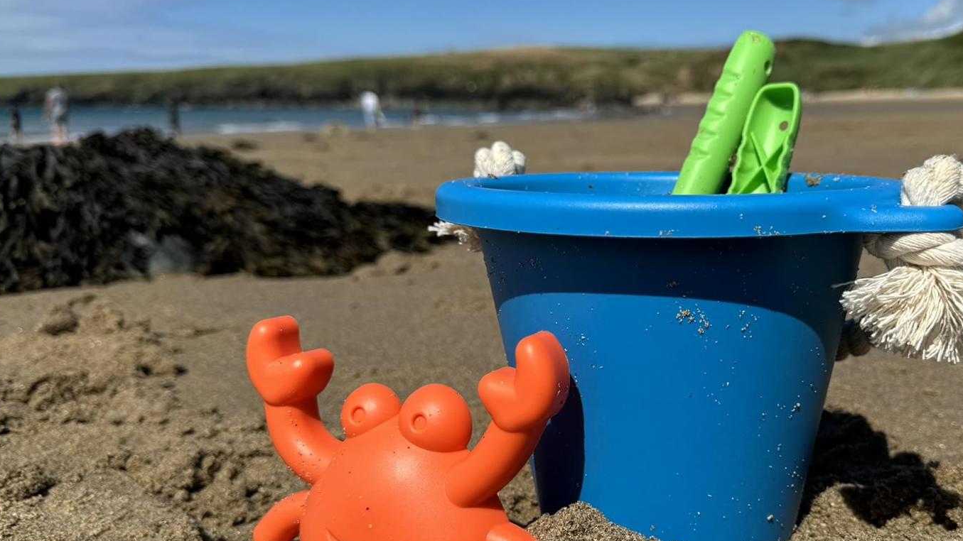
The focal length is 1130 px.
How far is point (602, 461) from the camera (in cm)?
43.5
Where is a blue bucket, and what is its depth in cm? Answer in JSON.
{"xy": [680, 338], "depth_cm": 41.1}
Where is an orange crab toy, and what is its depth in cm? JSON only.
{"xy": [399, 477], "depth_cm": 42.3}
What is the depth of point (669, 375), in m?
0.416
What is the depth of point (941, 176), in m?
0.406
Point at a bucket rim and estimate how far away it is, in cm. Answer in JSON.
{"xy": [685, 214], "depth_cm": 38.3}
